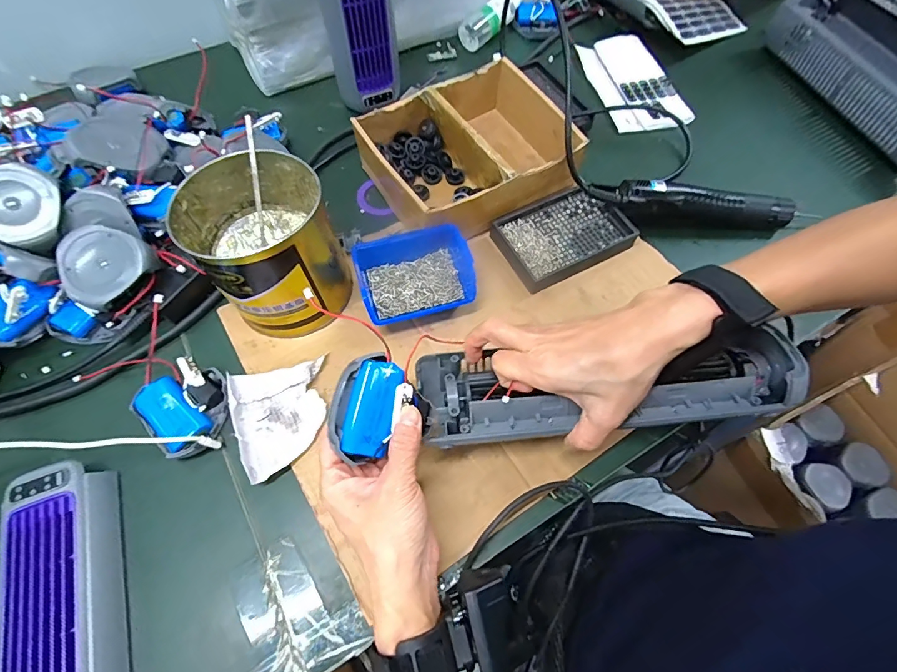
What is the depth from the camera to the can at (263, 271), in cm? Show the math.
Opposite edges: (193, 172), (329, 323)
Physical span across the line of sight: about 18.7 cm
Span in the image = sqrt((329 - 193)^2 + (323 - 172)^2) = 203 px
Focal length: about 430 px
Distance from the camera = focal length * physical span / span in the image = 430 * 18.7 / 203 = 39.6 cm
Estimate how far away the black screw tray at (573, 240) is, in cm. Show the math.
Opposite edges: (510, 266), (622, 212)
Physical span across the line of sight: about 13.7 cm
Span in the image = sqrt((622 - 510)^2 + (266 - 212)^2) = 124 px
Distance from the camera = focal length * physical span / span in the image = 430 * 13.7 / 124 = 47.5 cm
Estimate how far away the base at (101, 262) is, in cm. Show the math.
Opposite edges: (70, 298), (142, 239)
Physical span across the line of sight: about 8.9 cm
Span in the image = sqrt((142 - 70)^2 + (298 - 239)^2) = 93 px
Distance from the camera = focal length * physical span / span in the image = 430 * 8.9 / 93 = 41.2 cm
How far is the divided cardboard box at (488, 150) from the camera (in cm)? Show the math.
Opposite edges: (375, 187), (562, 111)
Physical span across the line of sight: about 23.2 cm
Span in the image = sqrt((562 - 375)^2 + (187 - 111)^2) = 202 px
Distance from the camera = focal length * physical span / span in the image = 430 * 23.2 / 202 = 49.4 cm
